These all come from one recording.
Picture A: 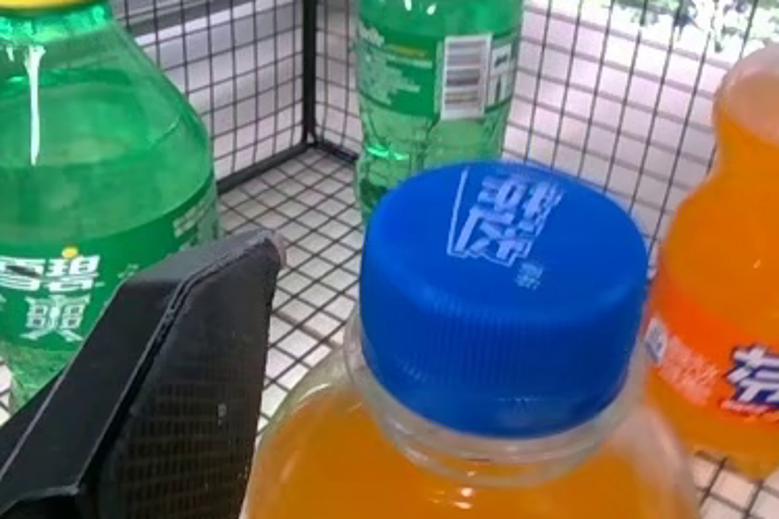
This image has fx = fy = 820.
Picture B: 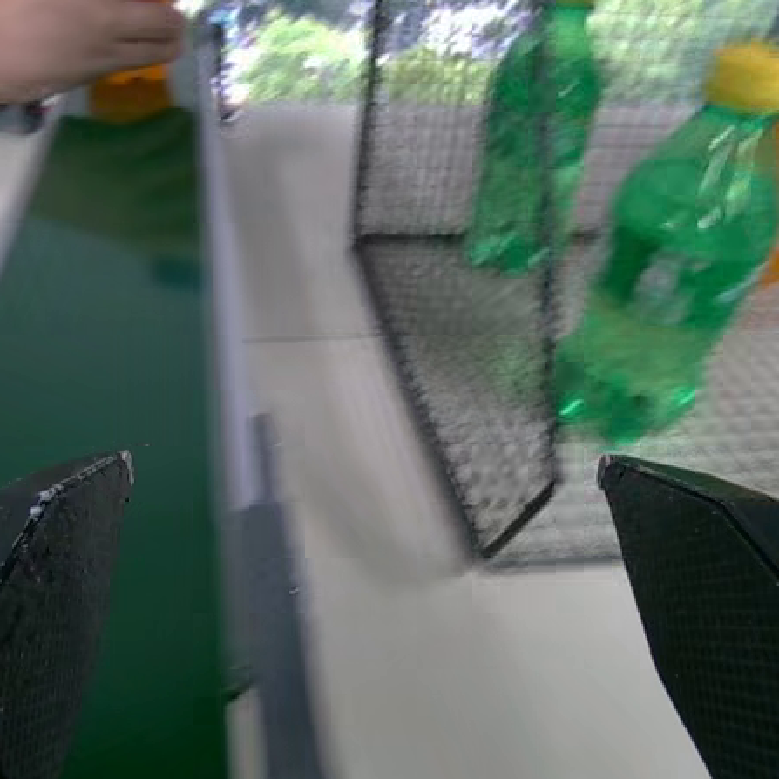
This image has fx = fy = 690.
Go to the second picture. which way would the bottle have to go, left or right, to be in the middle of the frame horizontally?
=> left
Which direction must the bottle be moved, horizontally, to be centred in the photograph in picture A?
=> right
